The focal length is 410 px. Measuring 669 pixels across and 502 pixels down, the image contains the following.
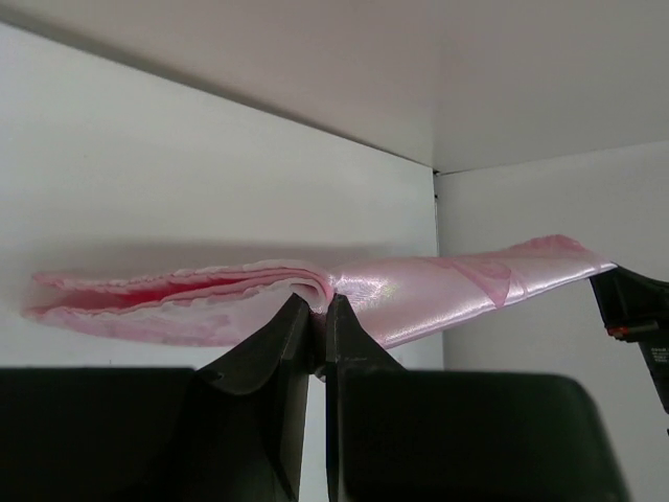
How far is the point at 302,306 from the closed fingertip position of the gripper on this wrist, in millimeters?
24

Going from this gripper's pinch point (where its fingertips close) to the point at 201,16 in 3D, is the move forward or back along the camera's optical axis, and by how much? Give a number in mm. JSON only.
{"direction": "forward", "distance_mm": 211}

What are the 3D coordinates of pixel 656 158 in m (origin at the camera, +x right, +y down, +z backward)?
(0.597, -0.178, -0.751)

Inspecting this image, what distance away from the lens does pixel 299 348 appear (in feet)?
0.32

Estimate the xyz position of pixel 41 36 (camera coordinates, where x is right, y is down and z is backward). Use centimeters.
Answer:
(-27.4, -20.4, -38.0)

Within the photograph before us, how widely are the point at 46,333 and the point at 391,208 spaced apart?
1.997 feet

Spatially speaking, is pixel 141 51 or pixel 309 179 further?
pixel 309 179

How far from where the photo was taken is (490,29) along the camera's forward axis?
1.250 feet

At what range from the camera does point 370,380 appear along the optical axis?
0.113 feet

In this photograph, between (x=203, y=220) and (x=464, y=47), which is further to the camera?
(x=203, y=220)

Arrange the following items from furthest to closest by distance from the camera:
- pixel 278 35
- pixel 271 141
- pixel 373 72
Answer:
pixel 271 141 → pixel 373 72 → pixel 278 35

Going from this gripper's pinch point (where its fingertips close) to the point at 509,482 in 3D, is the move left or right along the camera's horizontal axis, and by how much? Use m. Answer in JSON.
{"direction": "right", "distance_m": 0.019}

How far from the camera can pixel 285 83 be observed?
1.646 ft

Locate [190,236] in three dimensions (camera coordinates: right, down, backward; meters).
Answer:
(-0.166, -0.021, -0.473)

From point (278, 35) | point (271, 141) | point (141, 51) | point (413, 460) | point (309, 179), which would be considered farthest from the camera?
point (309, 179)

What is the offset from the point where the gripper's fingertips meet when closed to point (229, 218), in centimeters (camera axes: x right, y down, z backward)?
(-12.6, -6.3, -36.5)

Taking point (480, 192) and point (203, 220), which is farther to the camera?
point (480, 192)

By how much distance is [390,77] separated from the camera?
486mm

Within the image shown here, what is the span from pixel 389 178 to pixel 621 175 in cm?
44.8

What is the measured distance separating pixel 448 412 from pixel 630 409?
974mm

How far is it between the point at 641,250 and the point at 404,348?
19.12 inches

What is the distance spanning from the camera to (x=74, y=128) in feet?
1.29

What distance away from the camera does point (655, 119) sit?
0.63 meters

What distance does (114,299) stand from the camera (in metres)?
0.38

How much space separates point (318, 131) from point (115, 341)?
1.405 feet

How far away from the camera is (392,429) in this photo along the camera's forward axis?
0.103ft

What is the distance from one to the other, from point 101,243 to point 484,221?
81.1cm
